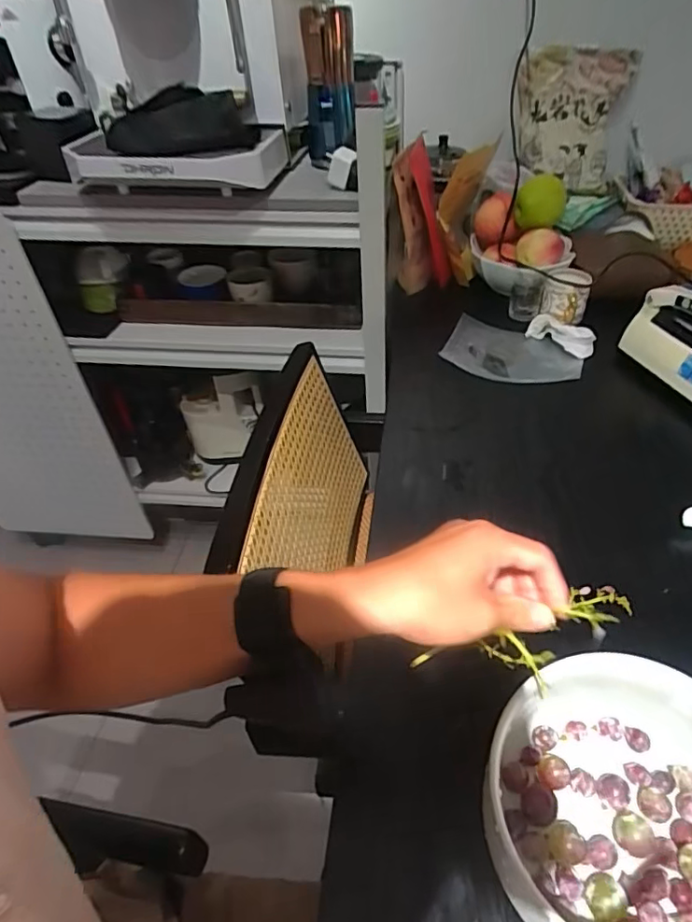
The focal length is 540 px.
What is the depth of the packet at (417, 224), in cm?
91.4
